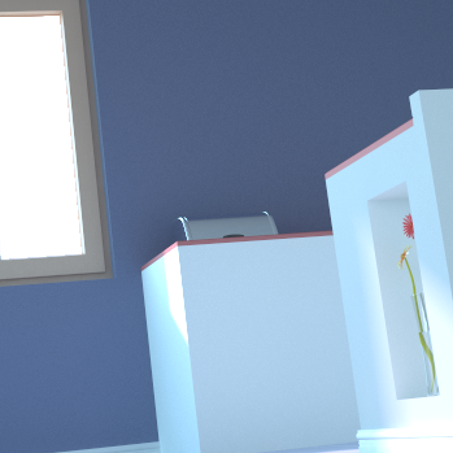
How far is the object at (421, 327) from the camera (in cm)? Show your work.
Edge pixels: (404, 248), (434, 395)
Physical span ≈ 36.1 cm
Apparent span = √((434 − 404)² + (395 − 248)²) = 150 px
Focal length ≈ 1150 px
Distance from the camera = focal length × physical span ÷ apparent span = 1150 × 36.1 ÷ 150 = 276.8 cm
